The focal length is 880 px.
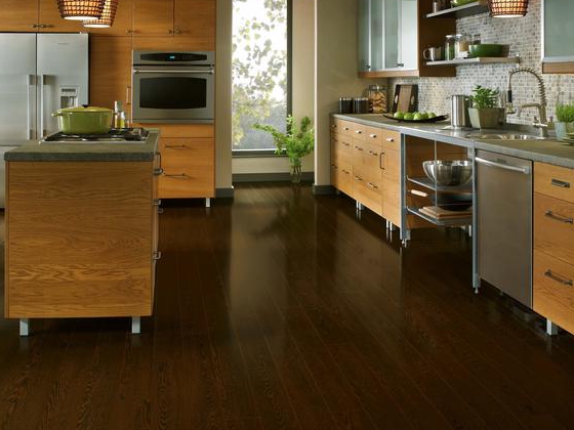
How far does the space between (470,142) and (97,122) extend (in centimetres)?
208

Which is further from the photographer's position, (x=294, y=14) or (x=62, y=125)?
(x=294, y=14)

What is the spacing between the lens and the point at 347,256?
6.02 meters

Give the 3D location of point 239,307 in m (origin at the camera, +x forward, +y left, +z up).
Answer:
(4.65, 0.25, -0.49)

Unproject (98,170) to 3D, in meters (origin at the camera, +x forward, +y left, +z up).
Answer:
(4.00, 0.86, 0.20)

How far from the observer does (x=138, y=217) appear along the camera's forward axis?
4044 mm

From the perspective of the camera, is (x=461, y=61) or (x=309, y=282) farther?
(x=461, y=61)

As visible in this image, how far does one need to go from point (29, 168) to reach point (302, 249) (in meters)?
2.69

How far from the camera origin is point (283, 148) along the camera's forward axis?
1044 centimetres

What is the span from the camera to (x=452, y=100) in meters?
6.18

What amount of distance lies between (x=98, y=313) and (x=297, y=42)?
278 inches

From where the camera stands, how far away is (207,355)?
150 inches

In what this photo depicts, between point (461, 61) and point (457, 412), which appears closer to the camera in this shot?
point (457, 412)

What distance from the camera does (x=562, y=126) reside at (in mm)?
4549

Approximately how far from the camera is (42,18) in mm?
8219

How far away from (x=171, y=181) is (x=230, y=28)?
169 cm

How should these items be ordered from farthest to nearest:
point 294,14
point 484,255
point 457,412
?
point 294,14 > point 484,255 > point 457,412

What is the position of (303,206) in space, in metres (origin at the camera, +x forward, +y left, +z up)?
(8.48, -0.16, 0.08)

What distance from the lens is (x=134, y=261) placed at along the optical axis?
407 cm

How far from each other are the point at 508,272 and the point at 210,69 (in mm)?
4820

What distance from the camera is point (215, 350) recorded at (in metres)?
3.88

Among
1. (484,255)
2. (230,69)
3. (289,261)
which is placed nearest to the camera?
(484,255)

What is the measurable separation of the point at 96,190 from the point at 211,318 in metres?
0.90
